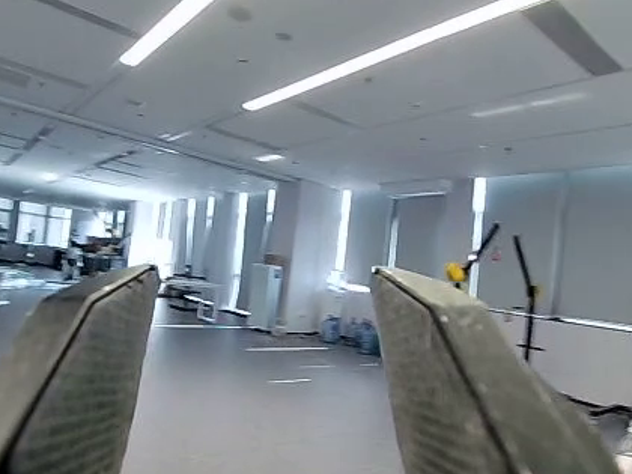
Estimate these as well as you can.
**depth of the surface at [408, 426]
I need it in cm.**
7.6 centimeters.

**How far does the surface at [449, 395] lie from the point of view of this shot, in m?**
0.062 meters.

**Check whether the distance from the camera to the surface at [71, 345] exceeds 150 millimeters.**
No.

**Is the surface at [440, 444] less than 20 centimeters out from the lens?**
Yes.

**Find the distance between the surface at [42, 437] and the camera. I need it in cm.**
5.3 centimeters.

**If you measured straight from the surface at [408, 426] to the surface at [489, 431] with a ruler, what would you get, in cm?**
2.3 centimeters.

